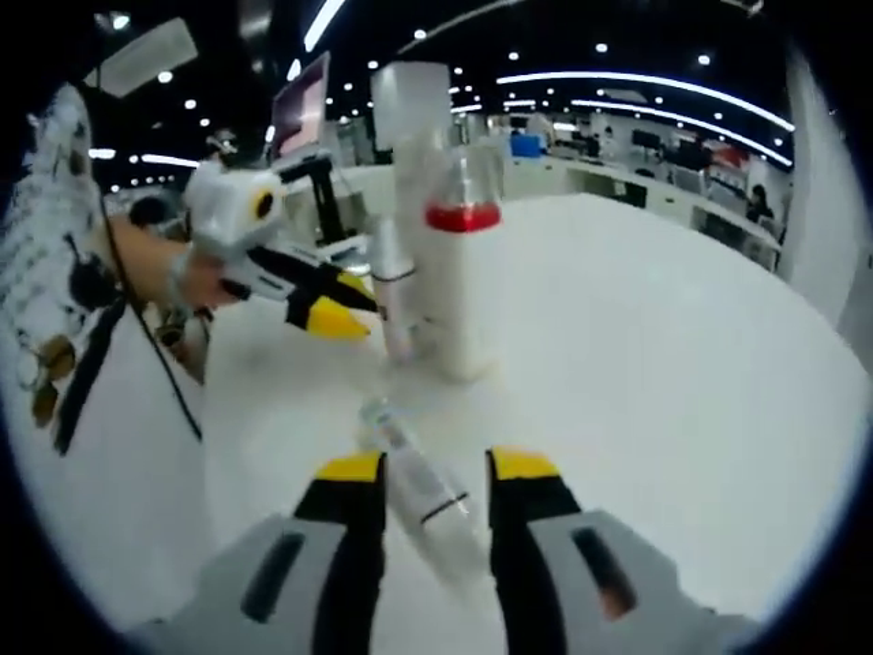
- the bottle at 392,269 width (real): 1.1 inches
